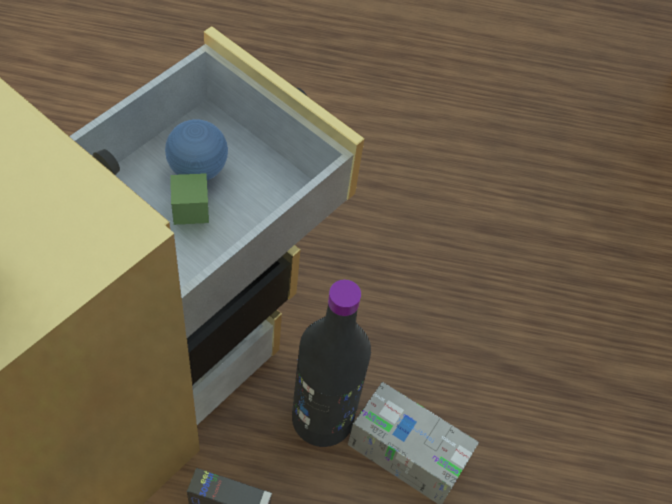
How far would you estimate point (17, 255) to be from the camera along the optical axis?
66.9 centimetres

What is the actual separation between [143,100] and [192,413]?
1.108 feet

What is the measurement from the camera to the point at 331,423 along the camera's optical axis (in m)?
1.03

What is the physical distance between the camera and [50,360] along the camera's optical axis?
66.4 cm

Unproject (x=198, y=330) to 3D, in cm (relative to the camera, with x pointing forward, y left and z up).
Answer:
(101.9, 15.4, -8.8)

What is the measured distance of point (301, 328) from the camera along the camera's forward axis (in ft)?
3.85

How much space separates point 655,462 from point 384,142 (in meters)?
0.58

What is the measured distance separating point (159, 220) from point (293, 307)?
1.620ft

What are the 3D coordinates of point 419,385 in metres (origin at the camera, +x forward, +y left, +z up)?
(1.145, -0.105, -0.168)

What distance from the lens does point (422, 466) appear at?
3.334 feet

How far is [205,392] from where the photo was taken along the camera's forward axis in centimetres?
103.1

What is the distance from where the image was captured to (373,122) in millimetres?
1375

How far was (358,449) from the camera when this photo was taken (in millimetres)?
1085

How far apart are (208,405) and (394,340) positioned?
0.26 m

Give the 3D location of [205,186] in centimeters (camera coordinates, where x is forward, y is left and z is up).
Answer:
(94.3, 13.5, 6.8)

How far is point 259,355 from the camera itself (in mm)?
1099

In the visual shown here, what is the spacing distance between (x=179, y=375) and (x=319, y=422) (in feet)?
0.70
